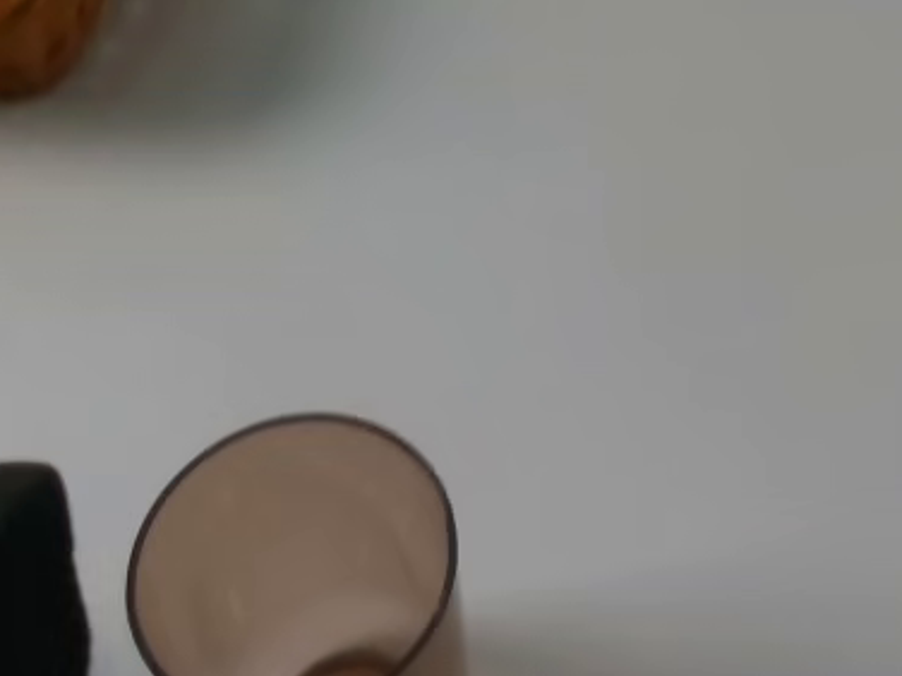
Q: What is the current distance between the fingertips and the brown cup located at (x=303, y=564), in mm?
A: 258
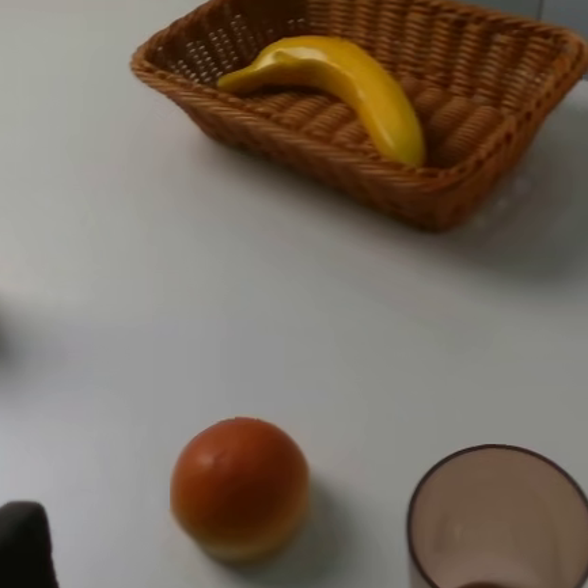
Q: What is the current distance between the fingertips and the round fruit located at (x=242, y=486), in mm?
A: 257
